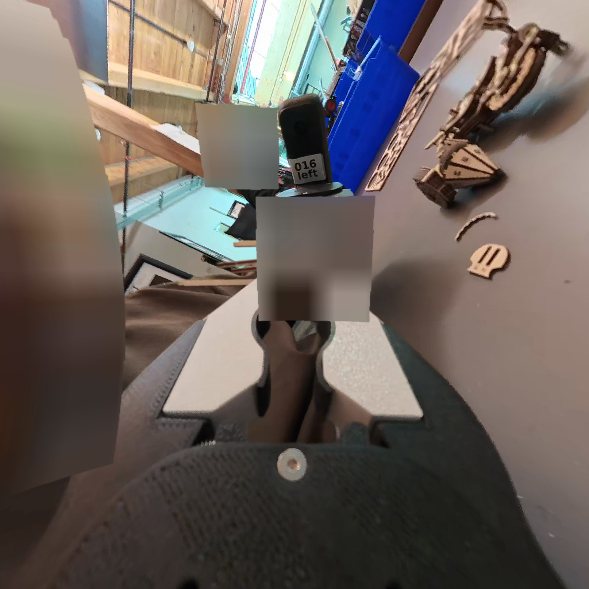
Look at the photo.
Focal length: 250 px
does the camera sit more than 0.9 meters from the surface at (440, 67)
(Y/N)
N

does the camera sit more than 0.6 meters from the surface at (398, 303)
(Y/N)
N

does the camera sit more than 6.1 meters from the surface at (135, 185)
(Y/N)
N

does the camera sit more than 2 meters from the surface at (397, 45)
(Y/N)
N

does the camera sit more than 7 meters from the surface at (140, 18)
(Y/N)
N

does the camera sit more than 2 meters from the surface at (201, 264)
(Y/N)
Y

